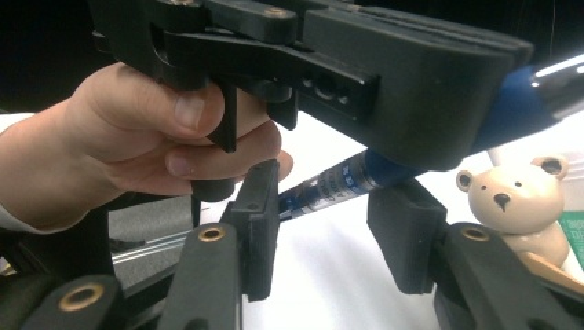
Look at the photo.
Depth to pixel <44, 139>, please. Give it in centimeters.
16.1 cm

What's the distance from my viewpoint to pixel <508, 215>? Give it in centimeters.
10.2 cm

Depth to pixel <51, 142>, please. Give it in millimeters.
160 mm

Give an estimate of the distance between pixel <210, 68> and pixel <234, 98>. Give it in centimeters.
1.6 cm

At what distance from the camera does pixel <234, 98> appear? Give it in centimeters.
7.8 cm

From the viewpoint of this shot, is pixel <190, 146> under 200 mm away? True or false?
True

